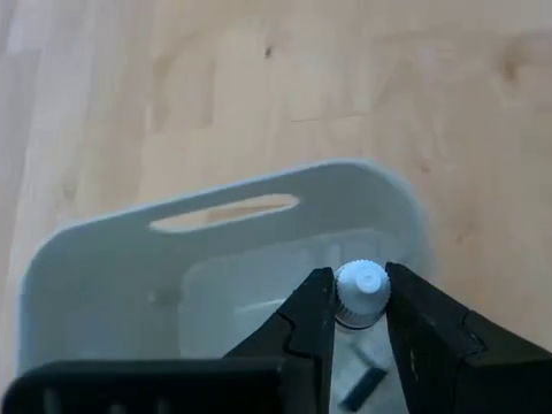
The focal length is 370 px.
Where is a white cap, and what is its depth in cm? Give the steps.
Pixel: (362, 281)
Edge pixels: (362, 260), (364, 328)
Apparent size = √((364 - 362)² + (328 - 260)²) = 68 px
Physical size ≈ 1.8 cm
Depth = focal length · physical size / apparent size = 370 · 1.8 / 68 = 9.8 cm
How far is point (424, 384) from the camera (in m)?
0.075
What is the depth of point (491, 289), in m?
0.160
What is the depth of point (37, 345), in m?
0.122
